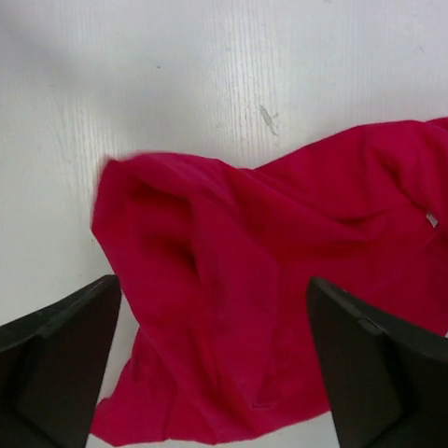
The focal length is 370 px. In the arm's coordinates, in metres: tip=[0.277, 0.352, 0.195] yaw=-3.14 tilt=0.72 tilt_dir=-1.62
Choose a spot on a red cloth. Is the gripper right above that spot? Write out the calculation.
Red cloth: at (215, 246)
Spot straight below the gripper: (208, 226)
Offset right in the picture ≈ 0.005 m
Offset up in the picture ≈ -0.015 m
Picture right, in the arm's axes = (cos(yaw), sin(yaw)) = (cos(-3.14), sin(-3.14)) = (-1.000, -0.002)
Picture up, in the arm's axes = (-sin(yaw), cos(yaw)) = (0.002, -1.000)
Move = offset right × picture right + offset up × picture up = 0.005 × (-1.000, -0.002) + (-0.015) × (0.002, -1.000) = (-0.005, 0.015) m
Target = tip + move = (0.277, 0.352) + (-0.005, 0.015) = (0.272, 0.367) m
Distance to move = √((-0.005)² + 0.015²) = 0.016 m
Lined up (within 0.02 m)? 0.016 < 0.02, so yes
